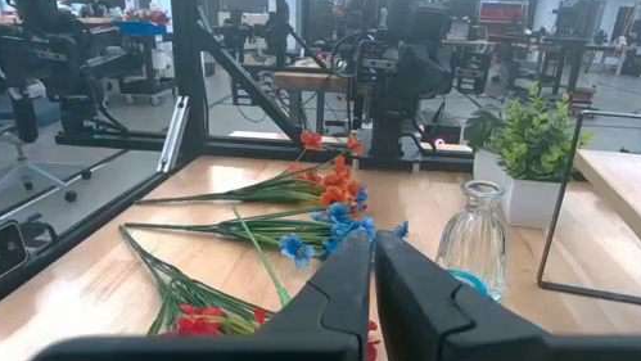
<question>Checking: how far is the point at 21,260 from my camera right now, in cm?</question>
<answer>41 cm</answer>
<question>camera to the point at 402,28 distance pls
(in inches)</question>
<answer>23 in</answer>
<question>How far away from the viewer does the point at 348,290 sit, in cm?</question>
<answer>7 cm</answer>
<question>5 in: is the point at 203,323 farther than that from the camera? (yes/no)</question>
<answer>Yes</answer>
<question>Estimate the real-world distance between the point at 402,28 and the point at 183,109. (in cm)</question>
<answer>40 cm</answer>
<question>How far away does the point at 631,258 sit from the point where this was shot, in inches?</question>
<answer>18 in</answer>
